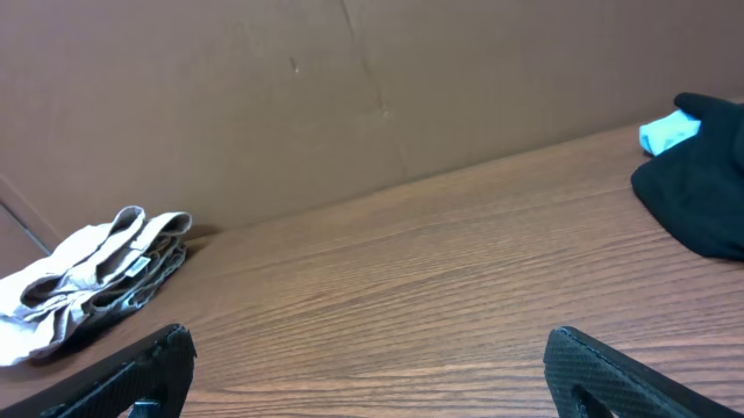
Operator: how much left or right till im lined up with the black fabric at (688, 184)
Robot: 302 millimetres right
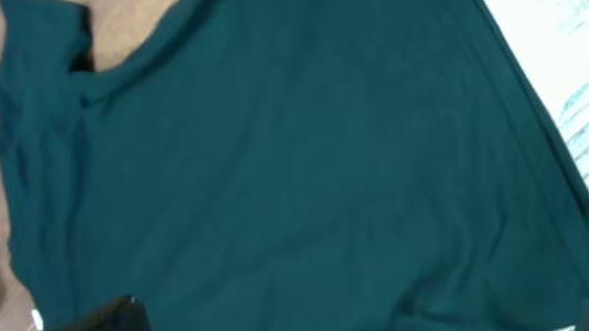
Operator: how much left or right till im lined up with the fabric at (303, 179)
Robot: 51 millimetres left
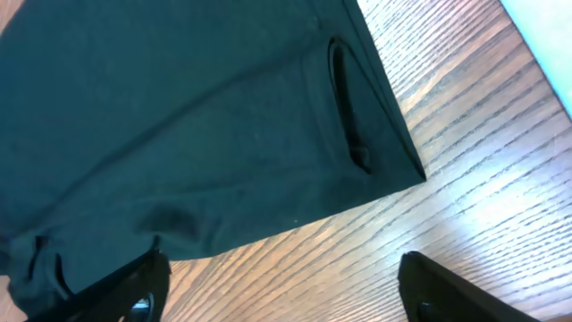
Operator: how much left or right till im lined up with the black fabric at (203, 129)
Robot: 69 millimetres left
